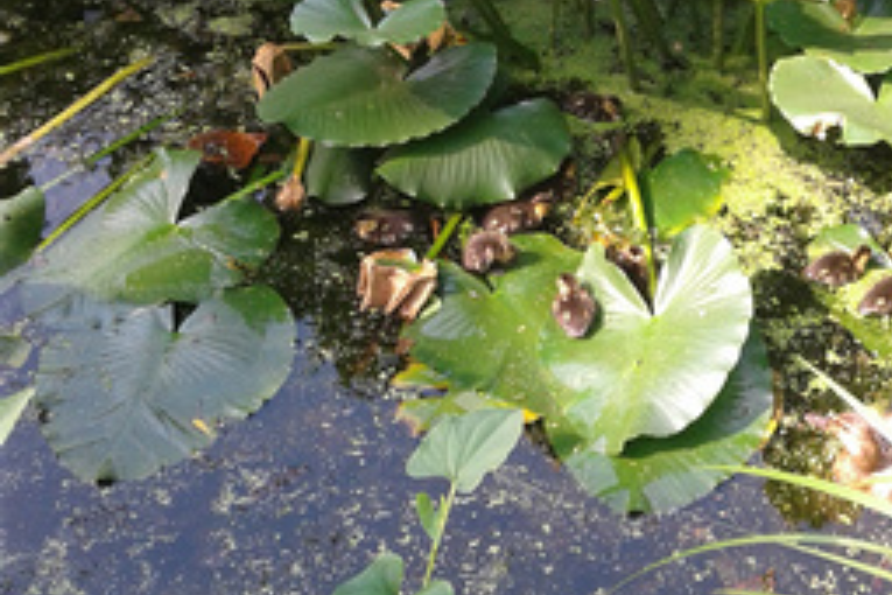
object length the large green leaf seen at (159, 379):
0.30 metres
depth of the large green leaf seen at (159, 379):
2.15 metres
